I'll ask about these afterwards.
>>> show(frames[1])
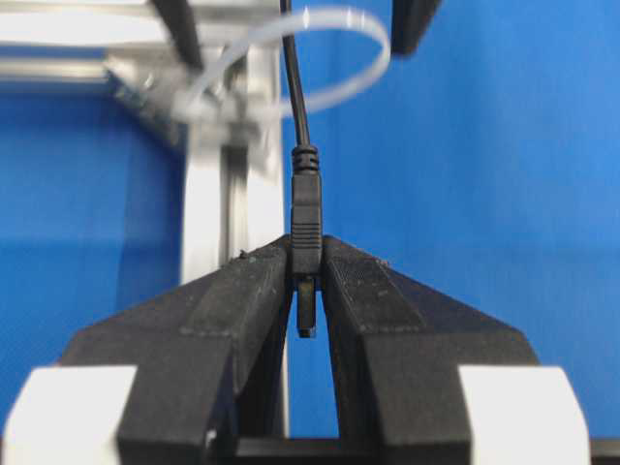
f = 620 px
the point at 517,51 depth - 254 millimetres
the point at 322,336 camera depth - 195 millimetres
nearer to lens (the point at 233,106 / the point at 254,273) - the point at 254,273
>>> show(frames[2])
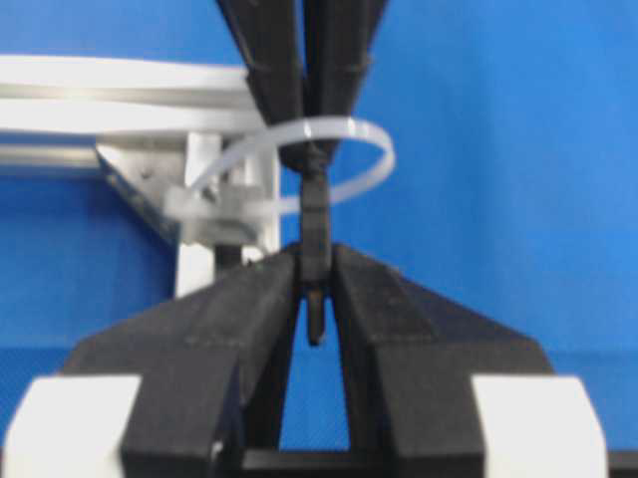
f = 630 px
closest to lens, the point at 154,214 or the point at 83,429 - the point at 83,429
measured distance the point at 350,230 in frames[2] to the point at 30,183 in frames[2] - 111 millimetres
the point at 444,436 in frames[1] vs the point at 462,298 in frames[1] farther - the point at 462,298 in frames[1]
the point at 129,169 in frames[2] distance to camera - 196 millimetres
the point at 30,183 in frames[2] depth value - 217 millimetres
